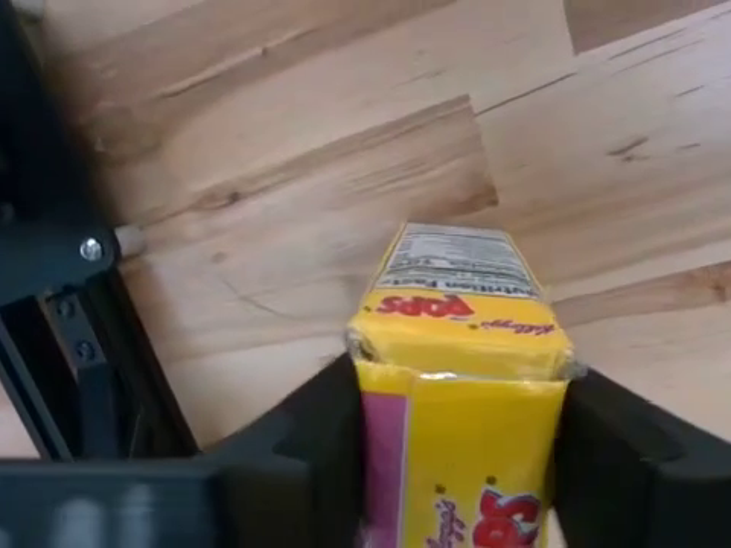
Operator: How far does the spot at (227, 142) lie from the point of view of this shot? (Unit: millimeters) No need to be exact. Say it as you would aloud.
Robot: two hundred fourteen millimetres
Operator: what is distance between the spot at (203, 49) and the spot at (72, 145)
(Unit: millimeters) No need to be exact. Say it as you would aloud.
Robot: sixty-seven millimetres
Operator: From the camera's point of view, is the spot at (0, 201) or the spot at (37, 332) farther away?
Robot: the spot at (37, 332)
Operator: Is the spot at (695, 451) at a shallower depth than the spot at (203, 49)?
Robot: yes
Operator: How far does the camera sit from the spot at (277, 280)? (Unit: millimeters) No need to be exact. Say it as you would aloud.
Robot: two hundred twenty-five millimetres
